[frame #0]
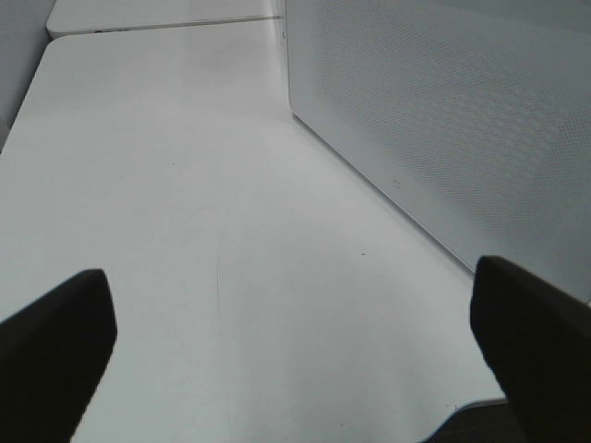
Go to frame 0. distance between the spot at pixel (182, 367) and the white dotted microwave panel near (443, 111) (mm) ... 286
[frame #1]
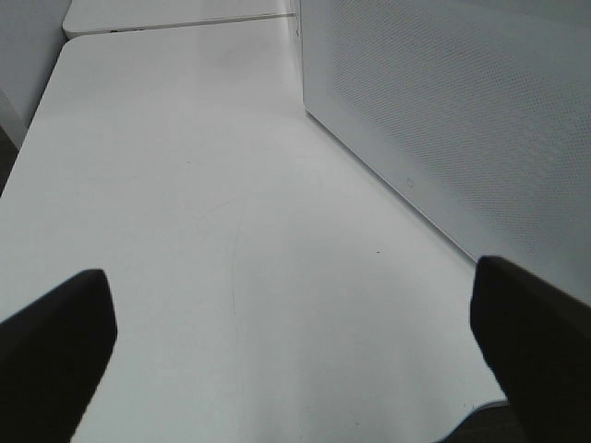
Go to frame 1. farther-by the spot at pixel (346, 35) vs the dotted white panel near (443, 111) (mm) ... 66
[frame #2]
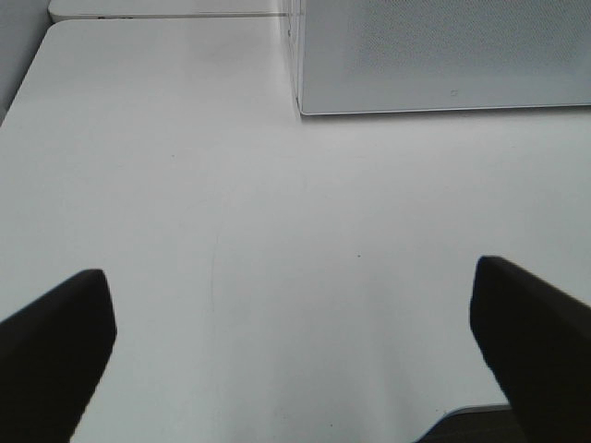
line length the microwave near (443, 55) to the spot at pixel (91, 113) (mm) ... 392
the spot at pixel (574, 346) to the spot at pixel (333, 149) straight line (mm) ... 414
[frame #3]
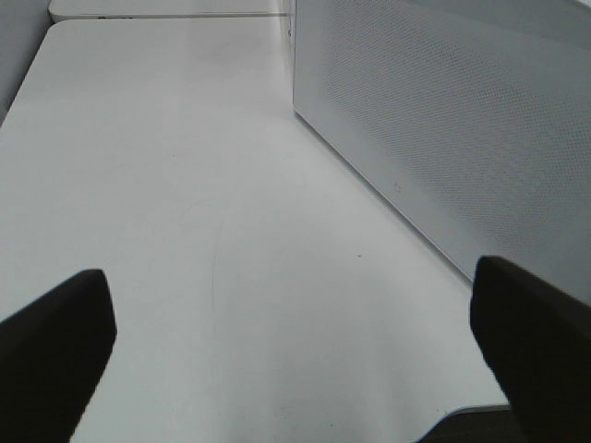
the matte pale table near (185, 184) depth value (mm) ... 456
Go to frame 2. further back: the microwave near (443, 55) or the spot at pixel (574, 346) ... microwave near (443, 55)
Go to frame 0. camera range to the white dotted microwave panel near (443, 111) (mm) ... 343
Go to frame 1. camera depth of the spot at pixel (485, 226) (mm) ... 378
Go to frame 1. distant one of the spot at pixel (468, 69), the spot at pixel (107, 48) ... spot at pixel (107, 48)
